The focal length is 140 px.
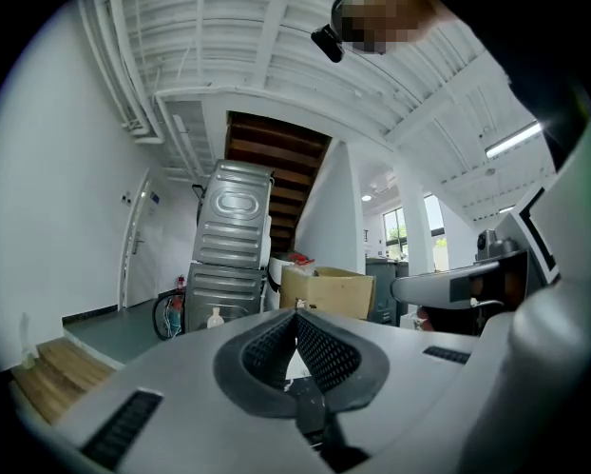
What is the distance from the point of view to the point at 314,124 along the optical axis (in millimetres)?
1314

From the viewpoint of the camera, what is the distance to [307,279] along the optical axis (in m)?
0.786

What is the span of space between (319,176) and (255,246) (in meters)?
1.548

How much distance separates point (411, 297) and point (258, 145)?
6.678 ft

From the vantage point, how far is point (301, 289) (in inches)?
32.47

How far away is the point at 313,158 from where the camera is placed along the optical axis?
184.3cm

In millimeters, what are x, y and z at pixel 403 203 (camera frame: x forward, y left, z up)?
(1589, -1402, 441)

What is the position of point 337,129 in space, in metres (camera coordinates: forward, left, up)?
(1.358, -0.474, 1.200)

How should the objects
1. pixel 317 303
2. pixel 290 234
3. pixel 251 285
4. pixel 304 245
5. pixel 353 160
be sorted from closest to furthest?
1. pixel 317 303
2. pixel 251 285
3. pixel 353 160
4. pixel 304 245
5. pixel 290 234

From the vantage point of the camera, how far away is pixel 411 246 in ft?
4.708

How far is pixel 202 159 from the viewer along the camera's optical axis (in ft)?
6.804

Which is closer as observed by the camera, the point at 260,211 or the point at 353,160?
the point at 260,211

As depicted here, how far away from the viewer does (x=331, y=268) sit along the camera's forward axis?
1364 mm

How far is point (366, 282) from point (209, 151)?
272.0 cm

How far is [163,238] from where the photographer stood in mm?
2143

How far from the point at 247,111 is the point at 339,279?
175.3 cm

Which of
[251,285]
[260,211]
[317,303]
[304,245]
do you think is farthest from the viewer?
[304,245]

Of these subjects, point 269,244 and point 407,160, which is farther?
point 407,160

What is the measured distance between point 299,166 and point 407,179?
144.9 centimetres

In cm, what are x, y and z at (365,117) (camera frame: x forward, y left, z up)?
(133.9, -84.4, 144.4)

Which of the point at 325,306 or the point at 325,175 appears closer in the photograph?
the point at 325,306

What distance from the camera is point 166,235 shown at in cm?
222.6

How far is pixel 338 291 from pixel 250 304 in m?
0.590
